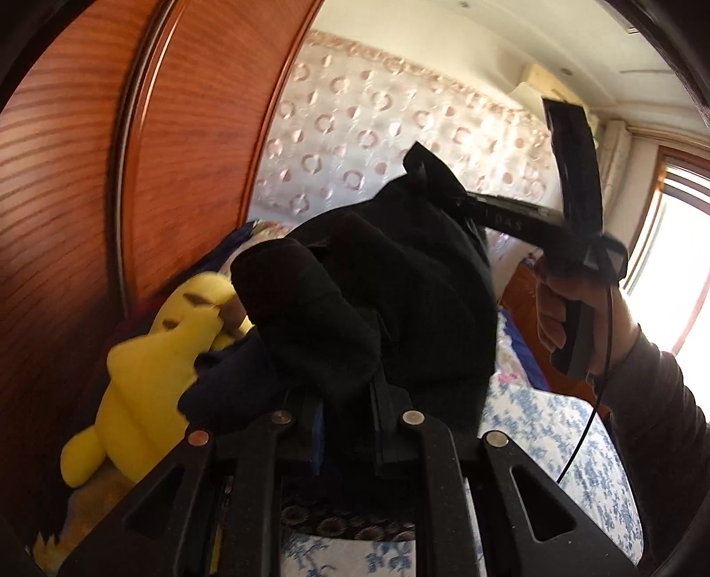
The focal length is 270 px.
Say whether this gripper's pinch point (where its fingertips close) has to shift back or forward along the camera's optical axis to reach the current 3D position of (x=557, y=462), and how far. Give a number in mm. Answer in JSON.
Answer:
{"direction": "forward", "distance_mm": 105}

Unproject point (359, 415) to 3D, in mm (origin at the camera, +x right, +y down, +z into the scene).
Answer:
(3, 42, 93)

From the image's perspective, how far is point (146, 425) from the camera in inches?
7.48

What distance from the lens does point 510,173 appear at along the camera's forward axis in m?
1.61

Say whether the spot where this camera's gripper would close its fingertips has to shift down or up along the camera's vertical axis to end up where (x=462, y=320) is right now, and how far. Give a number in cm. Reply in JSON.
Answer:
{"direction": "up", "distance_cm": 2.5}

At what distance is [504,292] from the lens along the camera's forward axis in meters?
2.04

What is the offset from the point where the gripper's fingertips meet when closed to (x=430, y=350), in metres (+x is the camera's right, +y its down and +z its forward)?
(0.038, -0.011, -0.008)

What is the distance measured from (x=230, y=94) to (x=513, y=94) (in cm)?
183.1

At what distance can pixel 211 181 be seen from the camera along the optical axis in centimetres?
67.0

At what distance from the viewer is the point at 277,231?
1248 mm

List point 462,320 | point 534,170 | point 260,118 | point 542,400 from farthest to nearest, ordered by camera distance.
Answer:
point 534,170
point 260,118
point 542,400
point 462,320

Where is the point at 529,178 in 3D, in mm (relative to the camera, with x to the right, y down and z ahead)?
(1360, -917, 1604)

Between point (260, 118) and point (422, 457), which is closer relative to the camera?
point (422, 457)

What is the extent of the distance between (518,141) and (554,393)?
1744 mm

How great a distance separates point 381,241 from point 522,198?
2149mm

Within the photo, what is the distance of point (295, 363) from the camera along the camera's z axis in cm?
9.2

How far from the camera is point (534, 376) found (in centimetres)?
92.3

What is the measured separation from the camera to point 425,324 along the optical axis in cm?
12.3

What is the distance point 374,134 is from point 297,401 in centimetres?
190.7

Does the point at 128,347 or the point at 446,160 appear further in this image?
the point at 446,160

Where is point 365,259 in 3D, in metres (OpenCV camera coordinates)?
(0.007, -0.019, 0.128)

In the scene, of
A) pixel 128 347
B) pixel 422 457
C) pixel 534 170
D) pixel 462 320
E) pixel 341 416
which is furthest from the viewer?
pixel 534 170

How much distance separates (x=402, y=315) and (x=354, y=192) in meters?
1.84

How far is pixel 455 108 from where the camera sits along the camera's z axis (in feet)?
4.75

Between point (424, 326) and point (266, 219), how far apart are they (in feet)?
6.64

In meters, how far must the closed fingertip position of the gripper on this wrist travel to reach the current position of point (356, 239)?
0.06

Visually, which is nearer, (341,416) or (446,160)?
(341,416)
